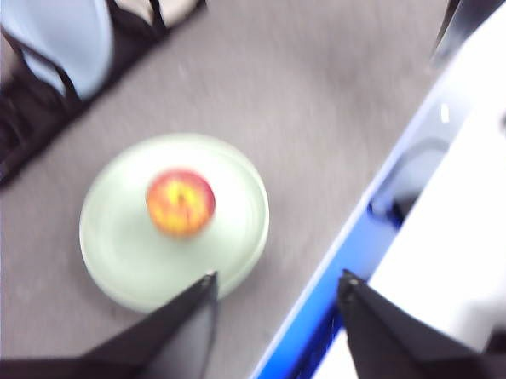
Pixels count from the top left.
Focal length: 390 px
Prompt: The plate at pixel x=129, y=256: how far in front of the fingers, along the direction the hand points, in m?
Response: About 0.262 m, forward only.

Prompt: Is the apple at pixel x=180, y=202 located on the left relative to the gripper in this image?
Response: yes

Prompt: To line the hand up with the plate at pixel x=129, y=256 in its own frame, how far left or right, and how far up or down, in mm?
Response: Shift 163 mm left and 129 mm down.

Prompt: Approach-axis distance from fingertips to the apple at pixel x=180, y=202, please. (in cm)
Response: Approximately 24.5 cm.

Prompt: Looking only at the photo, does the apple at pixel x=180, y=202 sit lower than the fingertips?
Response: No.

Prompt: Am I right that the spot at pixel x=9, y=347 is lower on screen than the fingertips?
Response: Yes.

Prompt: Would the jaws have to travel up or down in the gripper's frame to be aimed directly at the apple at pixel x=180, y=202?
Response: You'd move down.

